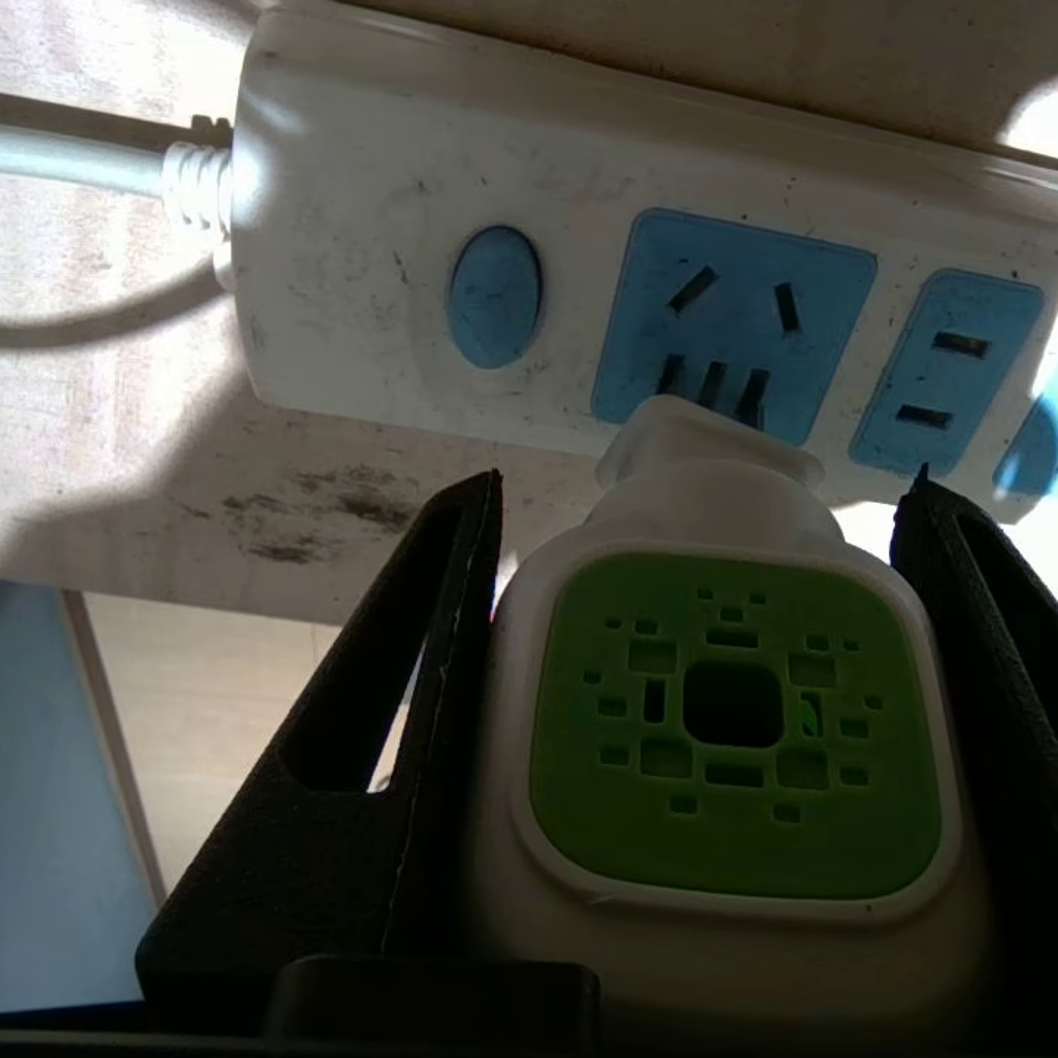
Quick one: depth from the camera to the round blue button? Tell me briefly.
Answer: Roughly 13.9 cm.
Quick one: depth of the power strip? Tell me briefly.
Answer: Roughly 13.7 cm.
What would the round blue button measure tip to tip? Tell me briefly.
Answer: I'd say 2.1 cm.
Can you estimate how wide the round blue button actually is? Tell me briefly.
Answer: Around 1.4 cm across.
